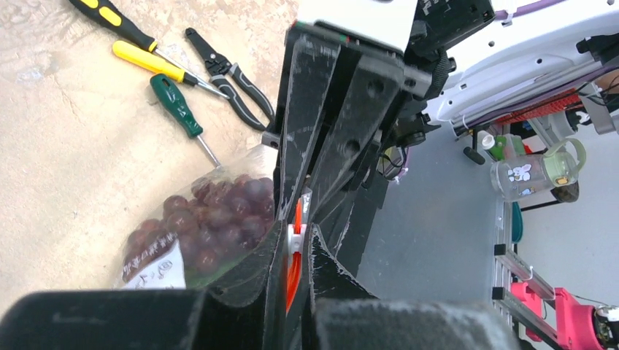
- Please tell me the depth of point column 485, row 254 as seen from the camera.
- Depth: 0.752 m.
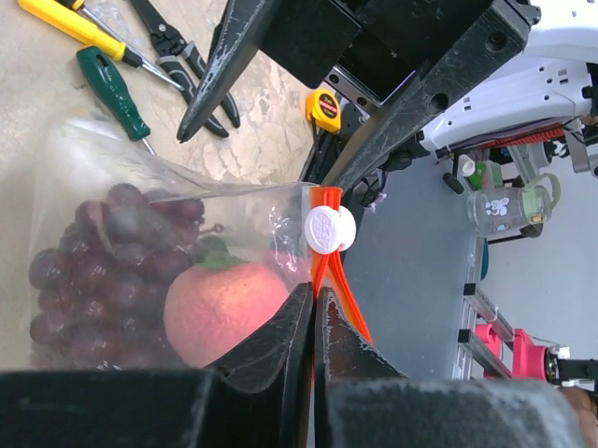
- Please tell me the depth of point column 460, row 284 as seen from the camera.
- Depth: 0.873 m.
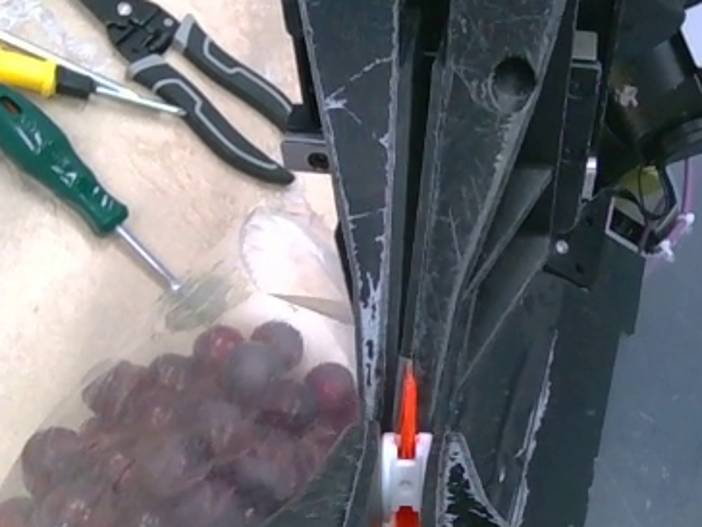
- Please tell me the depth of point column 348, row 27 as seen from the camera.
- Depth: 0.152 m.
